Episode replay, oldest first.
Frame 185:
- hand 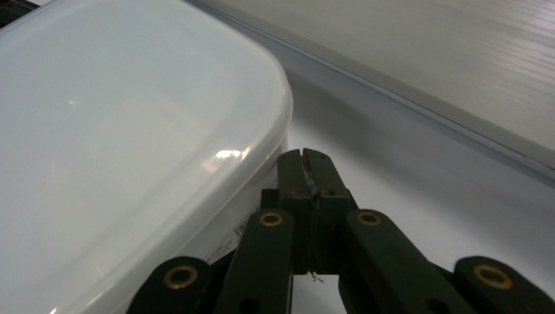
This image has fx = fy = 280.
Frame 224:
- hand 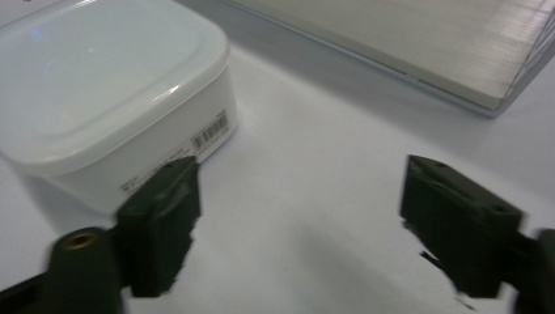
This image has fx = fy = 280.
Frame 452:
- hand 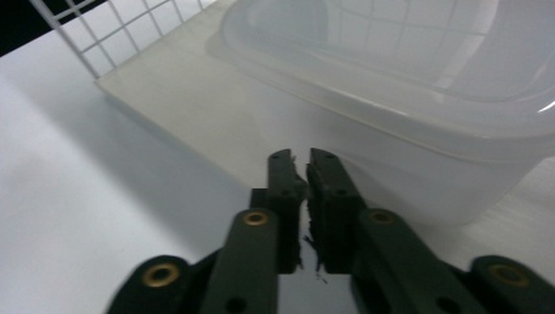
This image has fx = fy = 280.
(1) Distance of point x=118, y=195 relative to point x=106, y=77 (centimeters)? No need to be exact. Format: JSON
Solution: {"value_cm": 11}
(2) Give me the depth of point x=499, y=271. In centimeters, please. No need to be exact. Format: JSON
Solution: {"value_cm": 6}
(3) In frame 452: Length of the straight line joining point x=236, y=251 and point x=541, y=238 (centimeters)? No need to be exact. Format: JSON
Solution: {"value_cm": 13}
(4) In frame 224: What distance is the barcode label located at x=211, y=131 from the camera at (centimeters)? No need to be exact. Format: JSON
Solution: {"value_cm": 17}
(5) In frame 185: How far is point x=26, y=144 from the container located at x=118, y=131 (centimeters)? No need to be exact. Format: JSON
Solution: {"value_cm": 6}
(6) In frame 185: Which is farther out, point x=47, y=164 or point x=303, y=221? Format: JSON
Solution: {"value": "point x=47, y=164"}
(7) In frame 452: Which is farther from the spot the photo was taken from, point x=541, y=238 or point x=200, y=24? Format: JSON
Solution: {"value": "point x=200, y=24"}
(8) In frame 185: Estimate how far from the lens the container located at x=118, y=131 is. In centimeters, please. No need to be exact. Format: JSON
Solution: {"value_cm": 17}
